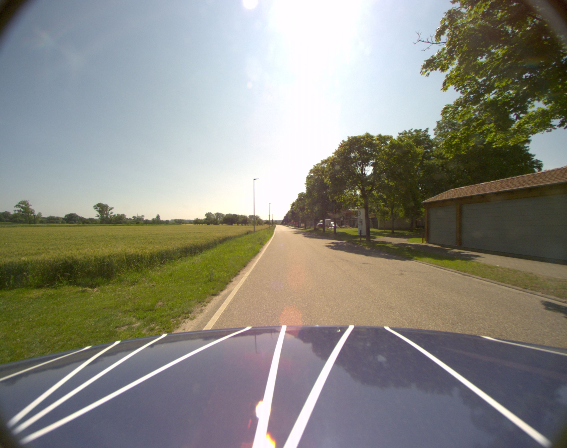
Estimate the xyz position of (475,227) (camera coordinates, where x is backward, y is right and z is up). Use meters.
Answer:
(-11.36, 10.92, -0.05)

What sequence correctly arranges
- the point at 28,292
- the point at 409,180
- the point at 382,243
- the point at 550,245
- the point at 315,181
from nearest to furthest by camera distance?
the point at 28,292, the point at 550,245, the point at 409,180, the point at 382,243, the point at 315,181

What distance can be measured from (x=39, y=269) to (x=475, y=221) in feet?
61.2

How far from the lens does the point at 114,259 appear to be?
18.6ft

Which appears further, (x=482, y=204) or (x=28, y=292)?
(x=482, y=204)

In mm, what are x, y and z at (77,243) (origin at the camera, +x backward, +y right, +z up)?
(-12974, -13521, -1130)

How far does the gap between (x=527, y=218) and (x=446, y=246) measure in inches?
188

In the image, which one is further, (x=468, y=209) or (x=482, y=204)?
(x=468, y=209)

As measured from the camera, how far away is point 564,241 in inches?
306

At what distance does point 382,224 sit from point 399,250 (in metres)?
33.4

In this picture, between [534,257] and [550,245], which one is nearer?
[550,245]

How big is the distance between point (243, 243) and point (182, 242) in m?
3.52

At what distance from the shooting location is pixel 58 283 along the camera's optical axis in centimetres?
547

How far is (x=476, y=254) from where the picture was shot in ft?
35.0

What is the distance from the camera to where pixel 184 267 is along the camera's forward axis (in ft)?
24.6

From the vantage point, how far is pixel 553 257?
8.05m

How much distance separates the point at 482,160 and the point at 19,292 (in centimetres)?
3841

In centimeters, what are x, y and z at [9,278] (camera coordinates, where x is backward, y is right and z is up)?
(-537, -742, -140)

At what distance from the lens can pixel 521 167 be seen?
2822 centimetres

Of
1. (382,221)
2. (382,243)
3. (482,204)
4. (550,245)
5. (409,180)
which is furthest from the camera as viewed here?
(382,221)

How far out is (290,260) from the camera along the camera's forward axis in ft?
29.1

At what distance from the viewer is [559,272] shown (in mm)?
6850

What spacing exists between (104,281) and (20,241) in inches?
691
